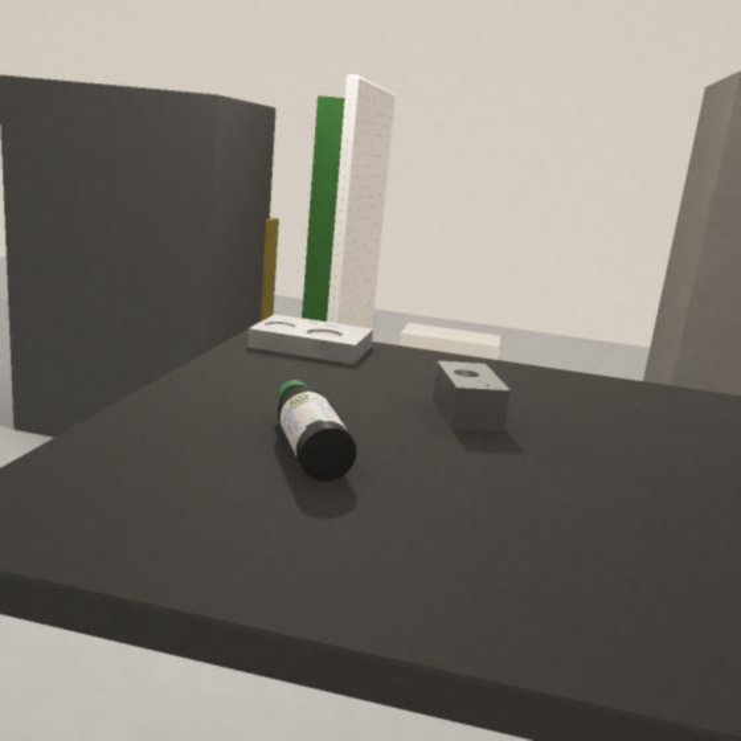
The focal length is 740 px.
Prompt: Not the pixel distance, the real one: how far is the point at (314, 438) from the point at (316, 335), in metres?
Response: 0.386 m

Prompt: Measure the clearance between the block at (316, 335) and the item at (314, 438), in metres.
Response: 0.201 m

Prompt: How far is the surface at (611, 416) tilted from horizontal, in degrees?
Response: 0°

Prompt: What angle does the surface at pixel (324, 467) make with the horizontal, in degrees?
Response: 90°

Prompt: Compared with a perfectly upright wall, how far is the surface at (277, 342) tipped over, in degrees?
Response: 0°

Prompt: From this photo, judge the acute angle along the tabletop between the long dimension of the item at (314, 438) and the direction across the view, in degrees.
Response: 73°

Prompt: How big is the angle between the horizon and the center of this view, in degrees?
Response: 17°

